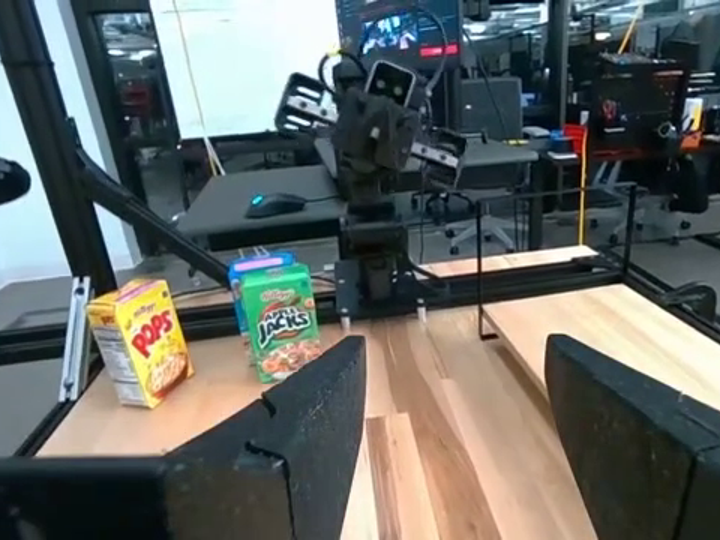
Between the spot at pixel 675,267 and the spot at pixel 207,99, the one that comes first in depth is the spot at pixel 675,267.
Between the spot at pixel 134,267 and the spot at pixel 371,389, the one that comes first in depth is the spot at pixel 371,389.
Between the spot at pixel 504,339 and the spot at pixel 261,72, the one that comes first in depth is the spot at pixel 504,339.
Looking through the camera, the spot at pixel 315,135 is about 0.48m away.
